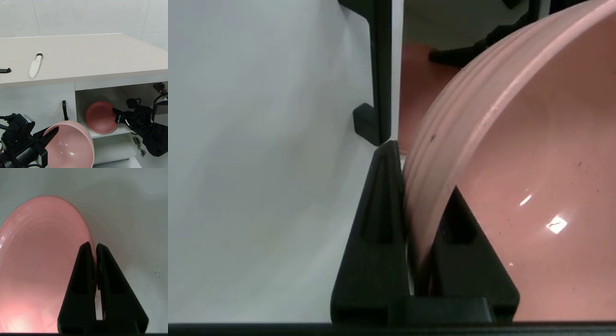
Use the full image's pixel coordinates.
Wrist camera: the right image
1. What's the camera depth reading for the bowl at <554, 168>? Tell me briefly.
Maybe 6.7 inches.
2. In the actual world, the point at <247, 240> is how far from the bowl at <554, 168>? Tell me briefly.
approx 6.9 inches
3. The point at <569, 280> to the point at <322, 215>, how far? Tell me briefly.
Roughly 6.1 inches in a straight line.
